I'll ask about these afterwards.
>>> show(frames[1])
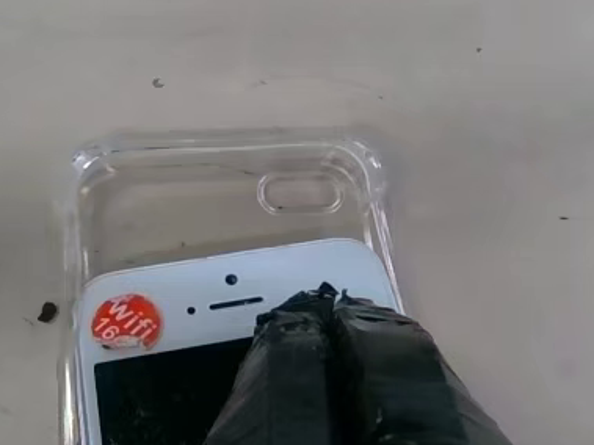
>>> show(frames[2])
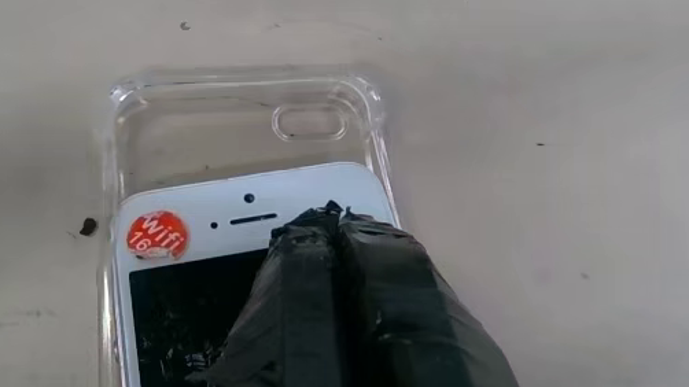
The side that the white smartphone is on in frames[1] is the left.
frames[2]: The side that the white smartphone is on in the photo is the left.
